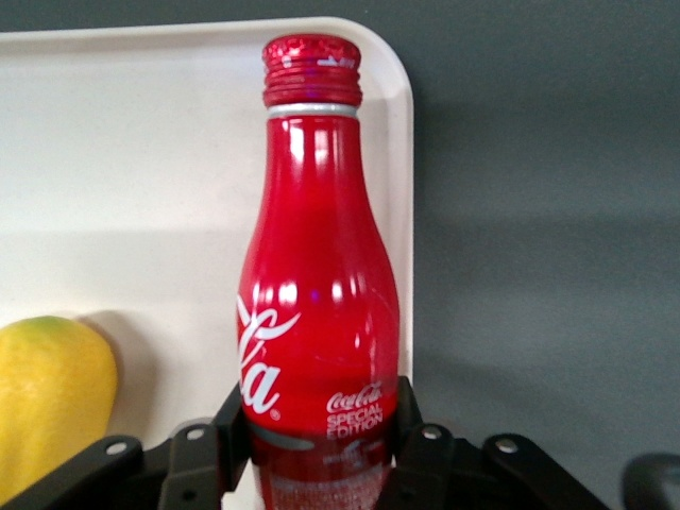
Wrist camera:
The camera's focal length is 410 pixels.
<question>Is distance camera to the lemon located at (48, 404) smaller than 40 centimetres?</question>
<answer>Yes</answer>
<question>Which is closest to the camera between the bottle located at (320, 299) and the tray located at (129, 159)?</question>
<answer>bottle</answer>
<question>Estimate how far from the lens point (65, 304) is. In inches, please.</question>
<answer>7.5</answer>
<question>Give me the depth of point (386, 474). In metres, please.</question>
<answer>0.120</answer>
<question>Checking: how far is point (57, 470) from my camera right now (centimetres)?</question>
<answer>9.3</answer>
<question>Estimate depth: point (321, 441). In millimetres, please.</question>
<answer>108</answer>
